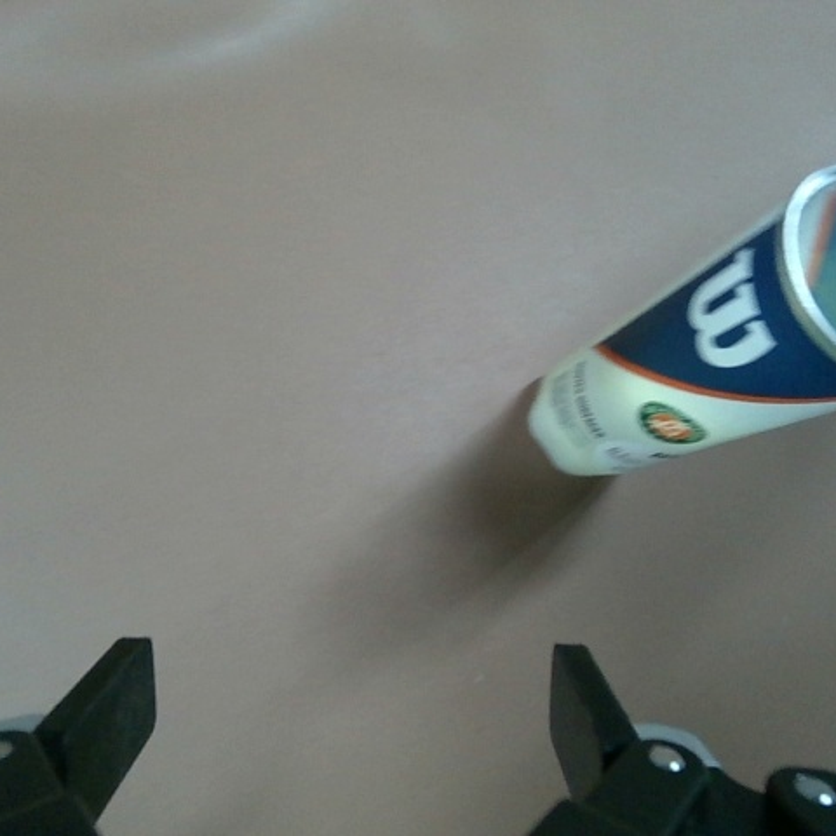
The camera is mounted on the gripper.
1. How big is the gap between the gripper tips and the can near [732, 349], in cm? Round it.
Approximately 17 cm.
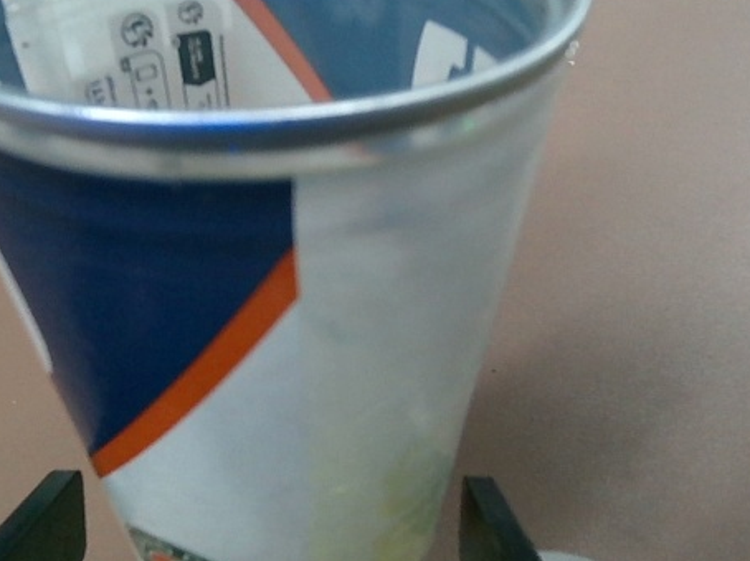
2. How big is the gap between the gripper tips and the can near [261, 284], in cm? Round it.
Approximately 12 cm.
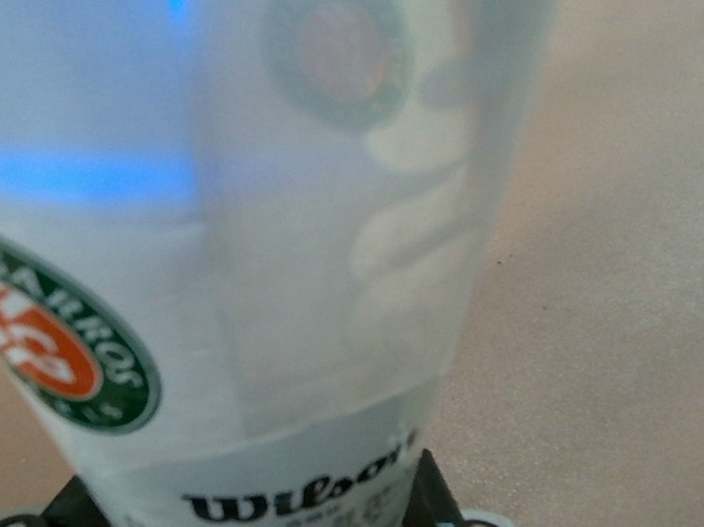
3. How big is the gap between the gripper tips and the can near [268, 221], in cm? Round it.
Approximately 12 cm.
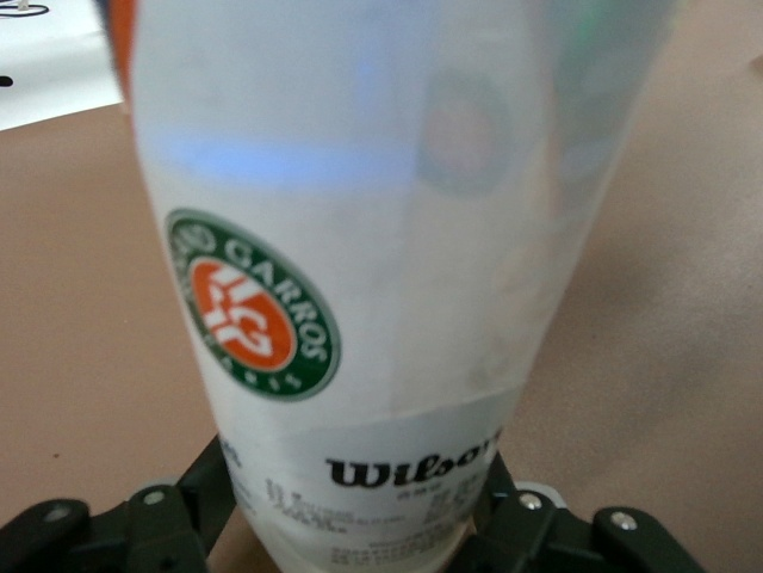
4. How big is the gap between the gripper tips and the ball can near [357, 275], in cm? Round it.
Approximately 12 cm.
